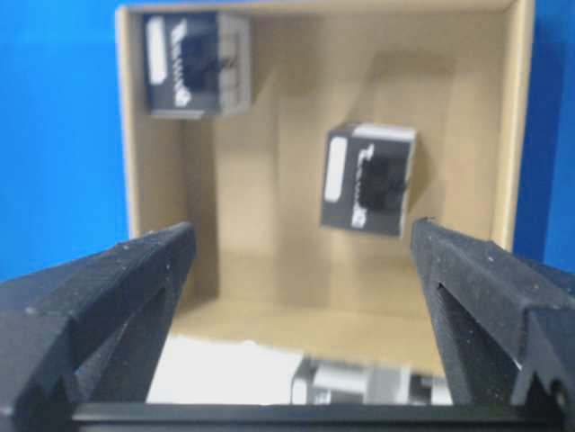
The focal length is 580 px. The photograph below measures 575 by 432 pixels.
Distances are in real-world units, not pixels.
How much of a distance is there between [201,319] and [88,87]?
0.602 feet

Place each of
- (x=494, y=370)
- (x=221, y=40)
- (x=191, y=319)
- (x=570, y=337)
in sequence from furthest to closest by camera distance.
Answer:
(x=191, y=319) → (x=221, y=40) → (x=494, y=370) → (x=570, y=337)

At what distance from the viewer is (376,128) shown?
1.158 ft

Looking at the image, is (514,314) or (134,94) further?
(134,94)

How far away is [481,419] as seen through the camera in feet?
0.244

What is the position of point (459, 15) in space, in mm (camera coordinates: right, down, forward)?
(104, -123, 346)

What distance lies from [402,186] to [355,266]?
3.71 inches

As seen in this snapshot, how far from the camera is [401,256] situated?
1.279 ft

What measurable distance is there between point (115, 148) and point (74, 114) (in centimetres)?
3.9

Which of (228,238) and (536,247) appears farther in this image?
(228,238)

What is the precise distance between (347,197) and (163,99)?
4.91 inches

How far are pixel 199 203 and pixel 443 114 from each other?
0.177 metres

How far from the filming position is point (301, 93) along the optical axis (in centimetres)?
38.2

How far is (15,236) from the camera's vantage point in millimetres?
467

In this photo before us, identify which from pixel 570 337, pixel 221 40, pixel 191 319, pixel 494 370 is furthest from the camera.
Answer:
pixel 191 319

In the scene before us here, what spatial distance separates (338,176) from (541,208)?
13.2cm

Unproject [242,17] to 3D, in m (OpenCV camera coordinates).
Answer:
(-0.026, -0.128, 0.363)

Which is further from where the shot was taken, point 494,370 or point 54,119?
point 54,119

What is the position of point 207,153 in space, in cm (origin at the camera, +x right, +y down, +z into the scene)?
(-5.4, -4.9, 40.9)

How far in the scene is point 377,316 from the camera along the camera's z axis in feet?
1.316

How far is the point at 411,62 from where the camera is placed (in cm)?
35.9

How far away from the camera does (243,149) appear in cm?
40.1

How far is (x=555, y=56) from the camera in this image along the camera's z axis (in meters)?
0.337
